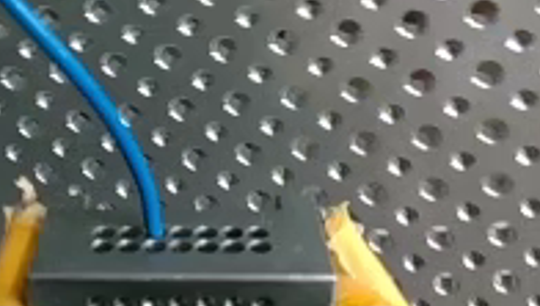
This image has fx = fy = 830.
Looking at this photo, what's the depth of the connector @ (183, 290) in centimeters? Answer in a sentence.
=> The camera is separated from the connector @ (183, 290) by 10.6 cm.
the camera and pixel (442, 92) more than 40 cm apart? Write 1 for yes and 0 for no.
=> 0
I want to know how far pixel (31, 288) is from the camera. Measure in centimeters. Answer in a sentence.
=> Looking through the camera, pixel (31, 288) is about 10.6 cm away.
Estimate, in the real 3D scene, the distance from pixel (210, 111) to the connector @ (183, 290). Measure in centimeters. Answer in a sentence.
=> Measured in 3D, the distance from pixel (210, 111) to the connector @ (183, 290) is 18.7 cm.
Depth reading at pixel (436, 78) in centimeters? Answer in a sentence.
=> From the lens, pixel (436, 78) is about 27.5 cm away.
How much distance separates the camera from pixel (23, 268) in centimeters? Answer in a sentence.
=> Looking through the camera, pixel (23, 268) is about 11.2 cm away.
